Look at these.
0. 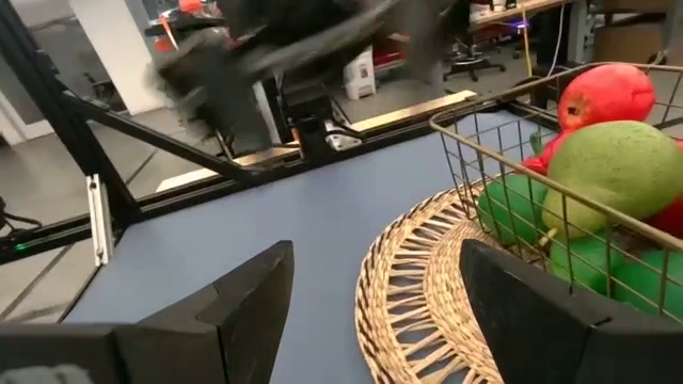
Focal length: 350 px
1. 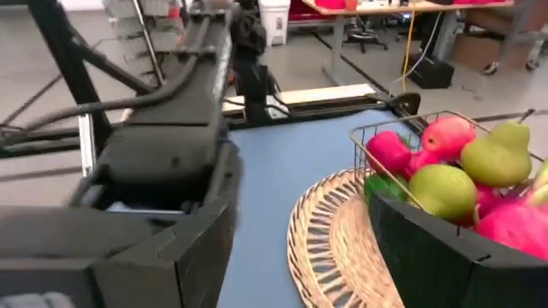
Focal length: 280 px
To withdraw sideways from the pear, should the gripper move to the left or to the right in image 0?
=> Left
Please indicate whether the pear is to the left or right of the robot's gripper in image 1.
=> Right
